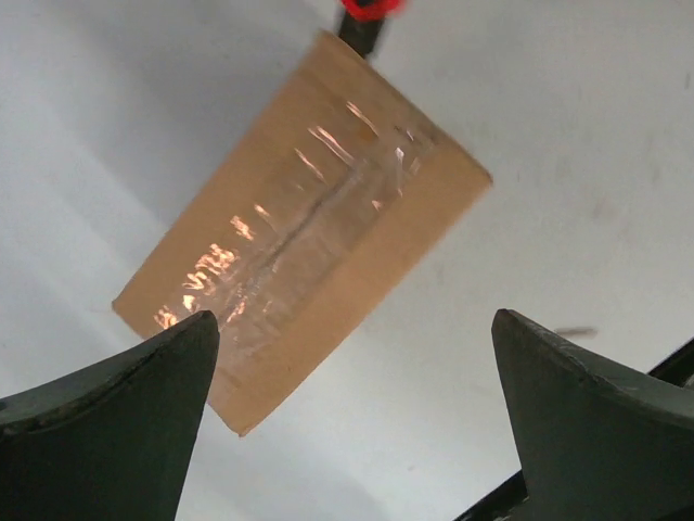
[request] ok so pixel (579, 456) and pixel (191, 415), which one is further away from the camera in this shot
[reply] pixel (191, 415)
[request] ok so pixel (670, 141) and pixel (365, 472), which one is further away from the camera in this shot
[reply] pixel (365, 472)
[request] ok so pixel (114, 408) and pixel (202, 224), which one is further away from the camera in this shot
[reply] pixel (202, 224)
